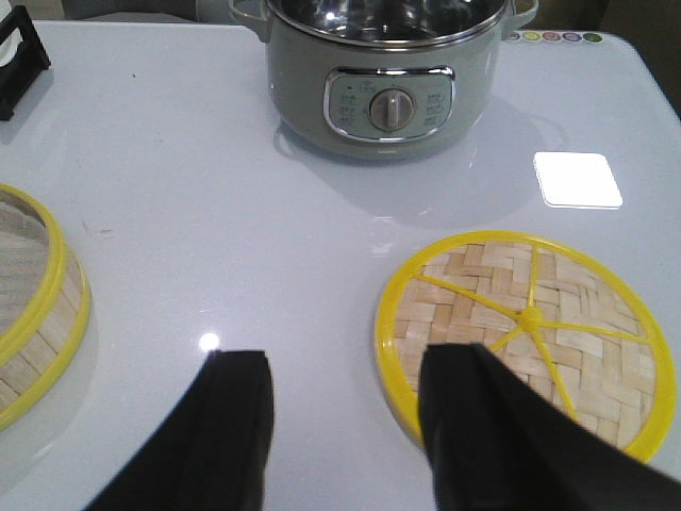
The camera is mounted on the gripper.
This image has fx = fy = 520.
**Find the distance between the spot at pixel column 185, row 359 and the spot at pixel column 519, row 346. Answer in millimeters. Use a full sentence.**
distance from the spot at pixel column 185, row 359 to the spot at pixel column 519, row 346 is roughly 252 mm

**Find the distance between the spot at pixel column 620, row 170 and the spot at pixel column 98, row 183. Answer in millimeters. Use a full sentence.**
distance from the spot at pixel column 620, row 170 to the spot at pixel column 98, row 183 is roughly 544 mm

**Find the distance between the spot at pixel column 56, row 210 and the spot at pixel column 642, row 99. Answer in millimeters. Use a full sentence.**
distance from the spot at pixel column 56, row 210 to the spot at pixel column 642, row 99 is roughly 672 mm

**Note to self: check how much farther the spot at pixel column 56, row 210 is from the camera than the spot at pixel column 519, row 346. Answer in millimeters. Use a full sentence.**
Depth-wise, the spot at pixel column 56, row 210 exceeds the spot at pixel column 519, row 346 by 135 mm.

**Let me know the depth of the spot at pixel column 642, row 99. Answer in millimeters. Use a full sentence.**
The depth of the spot at pixel column 642, row 99 is 644 mm.

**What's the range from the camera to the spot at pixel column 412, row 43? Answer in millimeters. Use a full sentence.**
The range from the camera to the spot at pixel column 412, row 43 is 447 mm.

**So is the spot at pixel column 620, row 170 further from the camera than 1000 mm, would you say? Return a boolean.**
false

